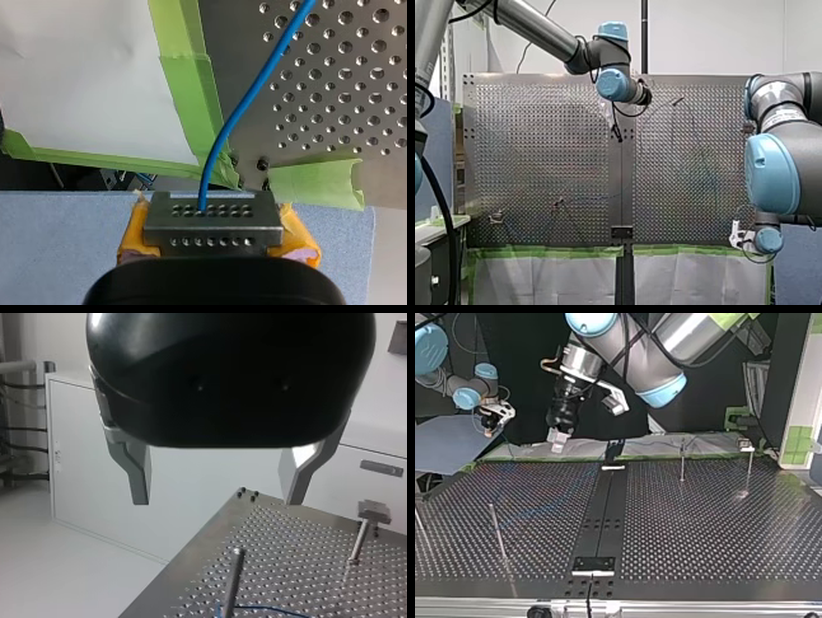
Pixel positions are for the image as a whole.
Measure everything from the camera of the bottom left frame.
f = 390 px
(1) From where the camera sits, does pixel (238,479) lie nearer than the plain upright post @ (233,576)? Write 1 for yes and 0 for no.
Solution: 0
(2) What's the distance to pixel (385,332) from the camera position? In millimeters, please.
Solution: 1284
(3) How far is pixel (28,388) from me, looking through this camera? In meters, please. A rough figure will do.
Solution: 1.89
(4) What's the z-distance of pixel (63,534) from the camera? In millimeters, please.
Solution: 1754
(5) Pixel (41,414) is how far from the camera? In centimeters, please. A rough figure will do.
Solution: 193
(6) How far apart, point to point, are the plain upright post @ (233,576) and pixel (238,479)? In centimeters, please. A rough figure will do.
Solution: 102
